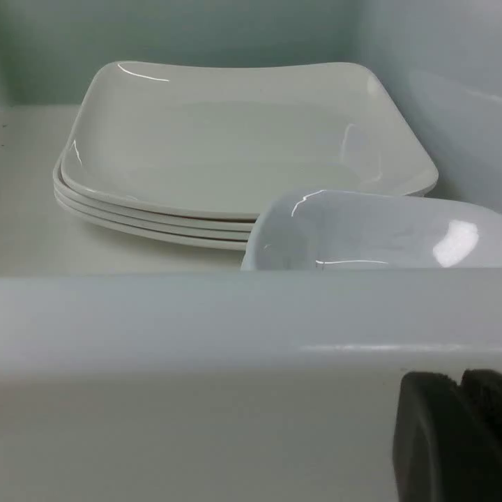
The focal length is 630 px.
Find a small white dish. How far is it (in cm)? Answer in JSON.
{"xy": [196, 140], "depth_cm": 46.6}
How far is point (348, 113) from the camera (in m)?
0.497
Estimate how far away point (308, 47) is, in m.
0.576
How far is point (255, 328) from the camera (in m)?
0.129
